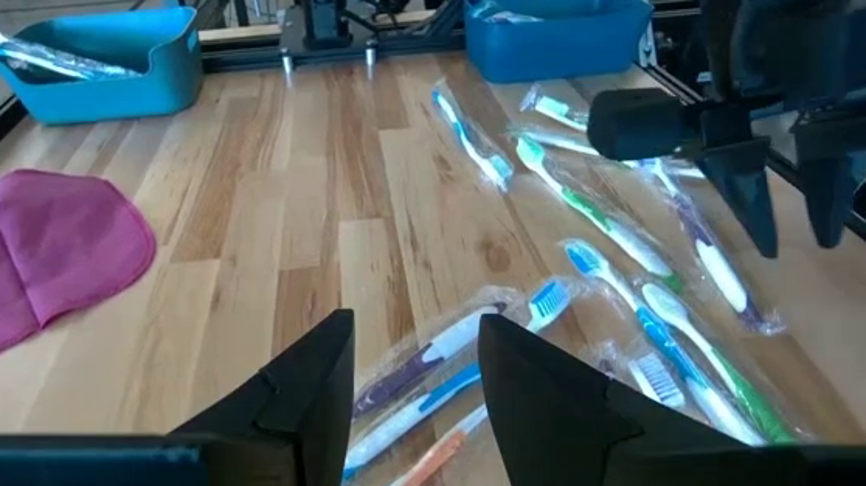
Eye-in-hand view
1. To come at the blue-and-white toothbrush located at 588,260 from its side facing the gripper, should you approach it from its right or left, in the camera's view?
left
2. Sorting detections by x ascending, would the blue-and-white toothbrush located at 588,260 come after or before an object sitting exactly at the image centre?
after
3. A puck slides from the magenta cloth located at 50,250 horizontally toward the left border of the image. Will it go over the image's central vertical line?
no
